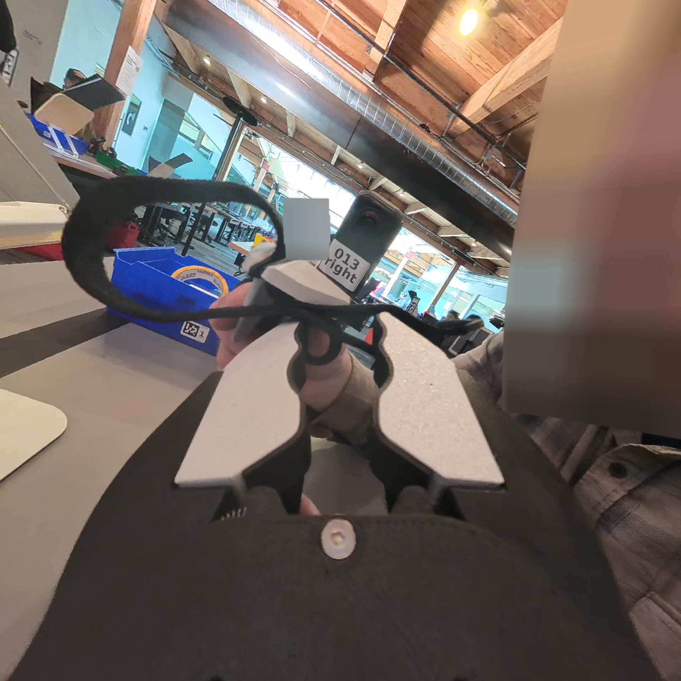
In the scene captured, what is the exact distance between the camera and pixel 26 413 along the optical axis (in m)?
0.247

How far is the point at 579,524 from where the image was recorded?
0.055m

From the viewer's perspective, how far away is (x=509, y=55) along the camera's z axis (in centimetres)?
273.6

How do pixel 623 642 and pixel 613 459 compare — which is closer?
pixel 623 642

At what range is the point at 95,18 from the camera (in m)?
4.597

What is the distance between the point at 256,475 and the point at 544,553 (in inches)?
2.25

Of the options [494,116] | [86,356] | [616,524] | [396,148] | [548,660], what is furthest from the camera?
[396,148]

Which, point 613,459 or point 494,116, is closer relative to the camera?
point 613,459

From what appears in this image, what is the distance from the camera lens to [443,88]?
352.9 cm

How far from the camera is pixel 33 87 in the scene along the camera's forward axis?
2.583 meters

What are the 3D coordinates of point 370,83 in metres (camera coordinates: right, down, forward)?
(0.361, -3.066, 3.405)

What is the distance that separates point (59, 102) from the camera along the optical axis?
1.751 metres

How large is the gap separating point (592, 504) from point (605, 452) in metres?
0.053

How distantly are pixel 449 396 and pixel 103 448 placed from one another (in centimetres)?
31.3

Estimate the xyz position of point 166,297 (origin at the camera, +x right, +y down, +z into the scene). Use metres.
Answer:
(-0.274, -0.068, 0.450)

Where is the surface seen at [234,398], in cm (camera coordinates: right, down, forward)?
(-3.0, 1.7, 8.2)

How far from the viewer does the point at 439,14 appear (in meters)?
2.713

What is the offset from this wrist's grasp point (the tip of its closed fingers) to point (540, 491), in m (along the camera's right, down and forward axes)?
(0.041, 0.042, -0.083)

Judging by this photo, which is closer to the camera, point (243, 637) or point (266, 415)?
point (243, 637)

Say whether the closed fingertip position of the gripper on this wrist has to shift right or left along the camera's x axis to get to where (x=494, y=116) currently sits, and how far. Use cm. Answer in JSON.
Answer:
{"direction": "right", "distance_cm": 185.6}

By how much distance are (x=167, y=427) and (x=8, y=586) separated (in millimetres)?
204

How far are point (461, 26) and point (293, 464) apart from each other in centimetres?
380.9

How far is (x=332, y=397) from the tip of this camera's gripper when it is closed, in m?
0.174

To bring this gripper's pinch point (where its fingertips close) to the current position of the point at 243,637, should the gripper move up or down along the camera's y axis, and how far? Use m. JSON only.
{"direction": "down", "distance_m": 0.051}

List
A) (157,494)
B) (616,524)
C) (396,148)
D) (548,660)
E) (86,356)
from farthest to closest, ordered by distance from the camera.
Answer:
(396,148), (86,356), (616,524), (157,494), (548,660)

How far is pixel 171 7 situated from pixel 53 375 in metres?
5.139

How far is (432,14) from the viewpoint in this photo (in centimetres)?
274.6
